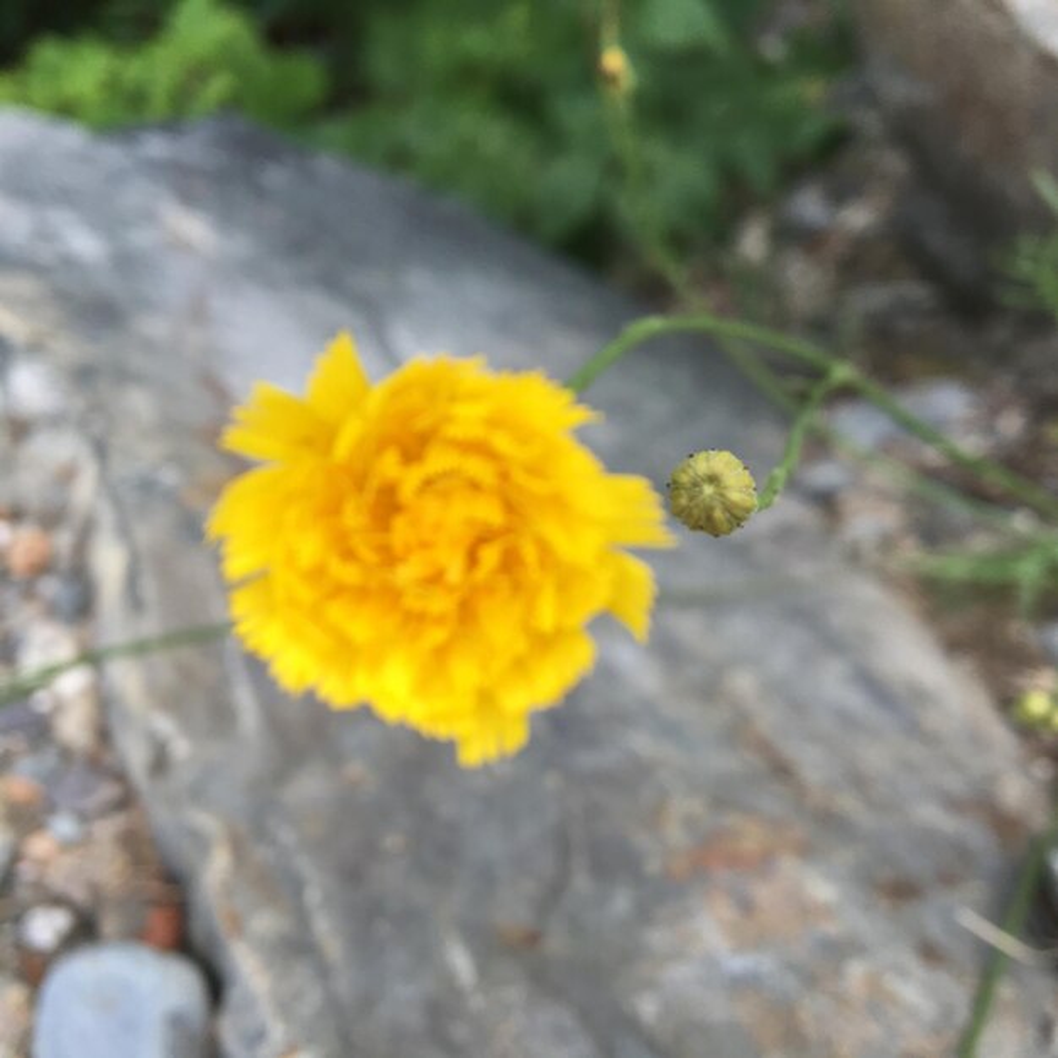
(1) How far is the yellow flower seen at 431,545 from where the picture was taken in inches? Roughly is fine.
Solution: 7 inches
(2) Guess how far the spot at pixel 548,617 is from the lens. (Unit: inches) Roughly is fine.
Solution: 7 inches
(3) Could you estimate how far the yellow petal seen at 337,381 is from the camera in inches? Roughly is fine.
Solution: 7 inches
(4) From where this photo was taken, how far away is the thin stem seen at 801,433 in inches? Roughly is fine.
Solution: 7 inches
(5) which is nearer, the spot at pixel 308,561 or the spot at pixel 127,546
Solution: The spot at pixel 308,561
(6) Distance of the small yellow bud seen at 712,492 from the lens in inches? Roughly is fine.
Solution: 6 inches
